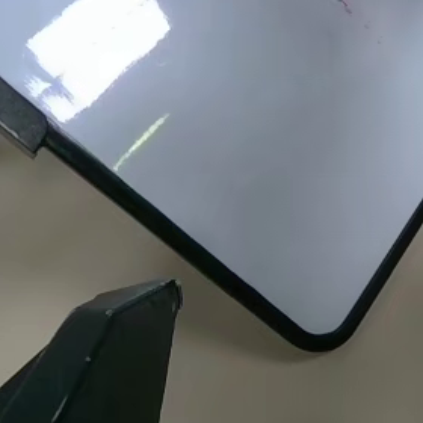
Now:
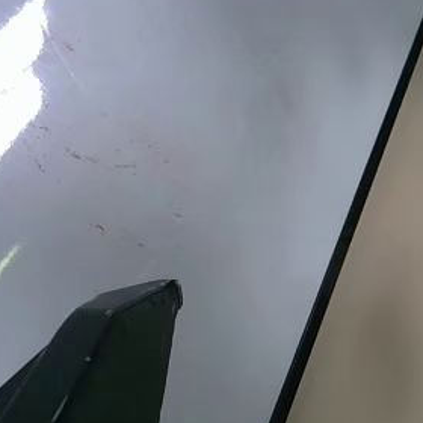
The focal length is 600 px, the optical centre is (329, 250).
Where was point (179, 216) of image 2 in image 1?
[371, 23]
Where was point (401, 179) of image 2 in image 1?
out of view
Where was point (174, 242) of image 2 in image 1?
[364, 43]
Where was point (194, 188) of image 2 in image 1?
[387, 2]
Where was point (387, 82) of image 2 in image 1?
out of view
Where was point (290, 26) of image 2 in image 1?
out of view
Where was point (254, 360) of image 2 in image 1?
[410, 160]
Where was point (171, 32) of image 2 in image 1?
out of view
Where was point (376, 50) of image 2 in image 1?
out of view
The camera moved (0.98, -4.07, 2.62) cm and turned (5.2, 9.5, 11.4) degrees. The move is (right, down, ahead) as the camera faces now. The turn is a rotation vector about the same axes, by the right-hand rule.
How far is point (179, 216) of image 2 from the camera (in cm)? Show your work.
Same point in image 1: (371, 23)
Lens distortion: small
Corrected for the turn = (371, 23) rotated by (-5.2, -9.5, -11.4) degrees = (233, 88)
Shift in y = 88 - 216 = -128 px
Pixels from centre = 88 - 250 = -162 px
Depth = (focal length * move down - pixels from centre * move ahead) / shift = (600 * (-4.07) - (-162) * 2.62) / (-128) = (-2442 - (-424.44)) / (-128) = -2017.56 / (-128) = 15.8 cm
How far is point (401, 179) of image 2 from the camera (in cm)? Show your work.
Same point in image 1: out of view, so can't triangulate
Depth by eye ~ 20.7 cm
